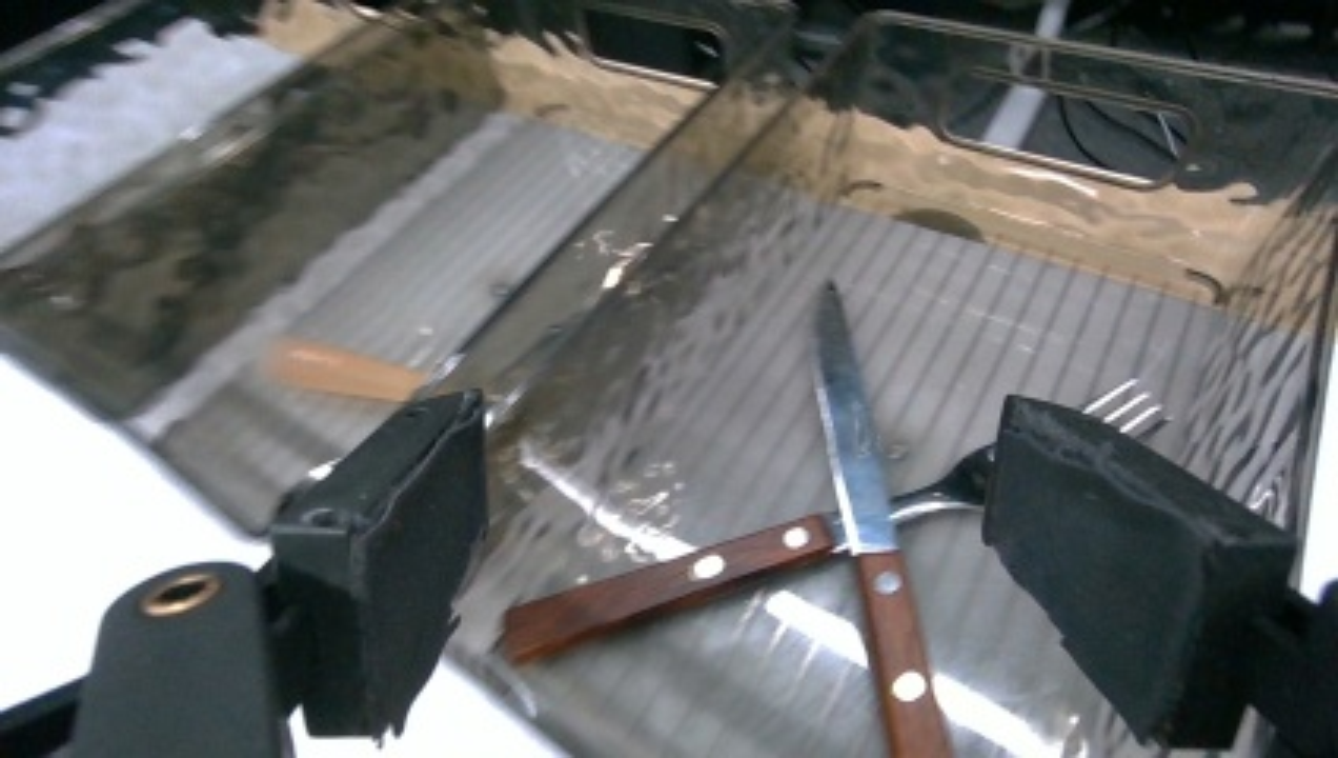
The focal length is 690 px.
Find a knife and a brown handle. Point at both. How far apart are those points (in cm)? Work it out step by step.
Knife: pixel (897, 661), depth ≈ 18.2 cm
Brown handle: pixel (588, 611), depth ≈ 19.5 cm
Offset in the image plane ≈ 8.5 cm
Depth offset = 19.5 - 18.2 = 1.3 cm
Total distance = √(offset in the image plane² + depth offset²) = √(8.5² + 1.3²) = 8.6 cm
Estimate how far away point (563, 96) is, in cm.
36.1
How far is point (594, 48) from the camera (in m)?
0.335
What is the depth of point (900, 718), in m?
0.175
